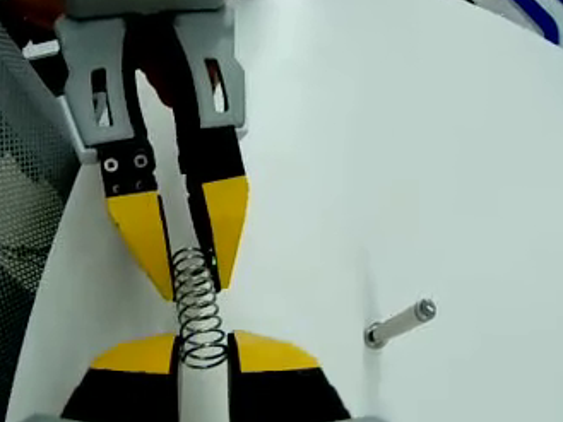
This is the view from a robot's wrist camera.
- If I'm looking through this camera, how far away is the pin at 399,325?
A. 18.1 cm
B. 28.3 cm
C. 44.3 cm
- A.
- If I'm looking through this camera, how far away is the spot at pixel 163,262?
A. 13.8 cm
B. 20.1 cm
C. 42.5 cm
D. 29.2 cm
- A.
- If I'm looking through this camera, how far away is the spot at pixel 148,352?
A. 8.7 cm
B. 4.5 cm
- A.
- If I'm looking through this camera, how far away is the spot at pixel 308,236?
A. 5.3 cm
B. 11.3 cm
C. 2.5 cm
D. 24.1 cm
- D.
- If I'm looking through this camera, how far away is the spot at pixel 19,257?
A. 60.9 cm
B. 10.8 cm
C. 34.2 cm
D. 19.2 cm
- D.
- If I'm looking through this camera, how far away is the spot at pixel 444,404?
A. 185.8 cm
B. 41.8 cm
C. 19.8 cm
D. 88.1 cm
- C.
